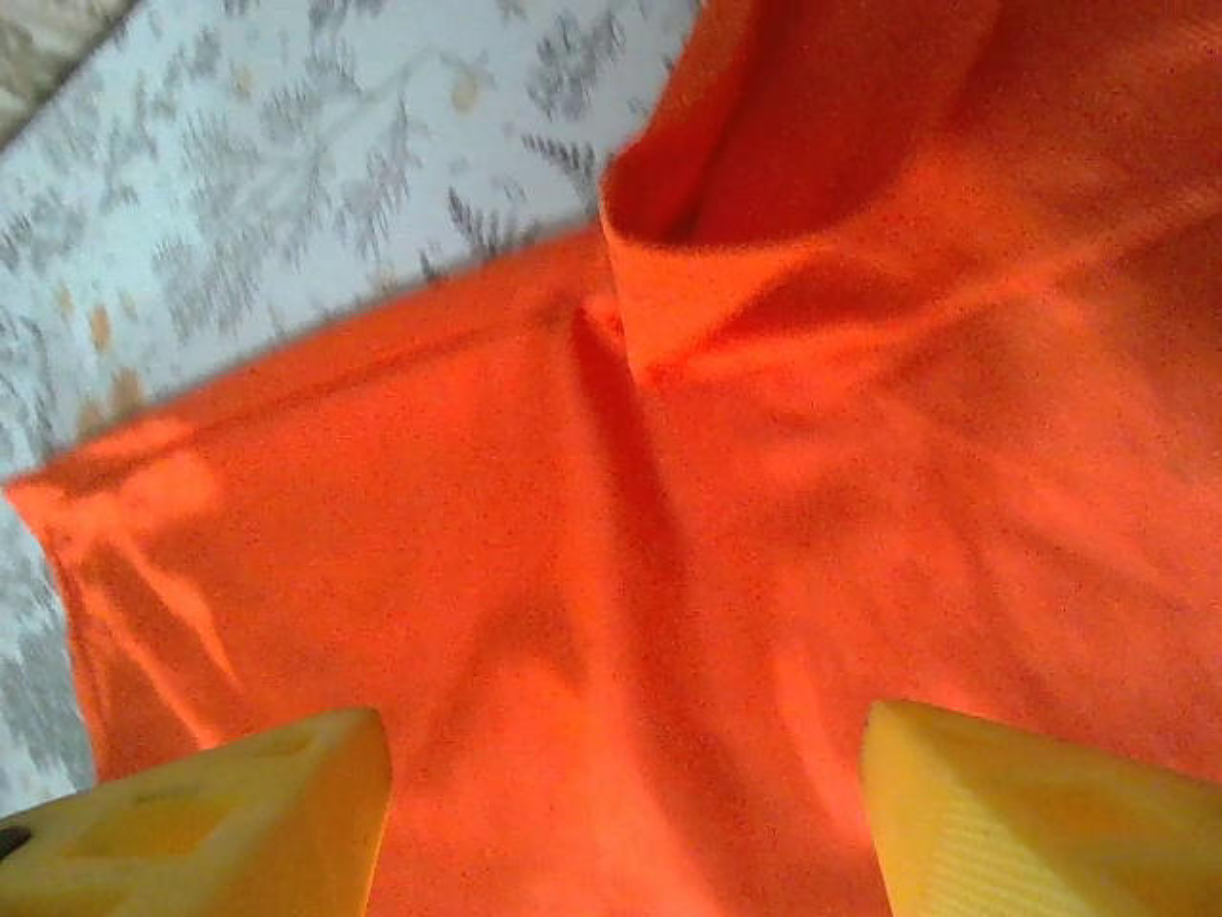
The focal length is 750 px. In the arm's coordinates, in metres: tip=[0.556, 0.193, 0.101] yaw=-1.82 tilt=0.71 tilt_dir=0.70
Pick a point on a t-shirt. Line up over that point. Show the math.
T-shirt: at (762, 614)
Going straight down, the gripper lands at: (831, 607)
Offset right in the picture ≈ -0.015 m
Offset up in the picture ≈ -0.004 m
Picture right, in the arm's axes = (cos(yaw), sin(yaw)) = (cos(-1.82), sin(-1.82)) = (-0.247, -0.969)
Picture up, in the arm's axes = (-sin(yaw), cos(yaw)) = (0.969, -0.247)
Move = offset right × picture right + offset up × picture up = -0.015 × (-0.247, -0.969) + (-0.004) × (0.969, -0.247) = (0.000, 0.016) m
Goal = tip + move = (0.556, 0.193) + (0.000, 0.016) = (0.556, 0.209) m
Length of the move = √(0.000² + 0.016²) = 0.016 m
Already lined up (within 0.02 m)? 0.016 < 0.02, so yes
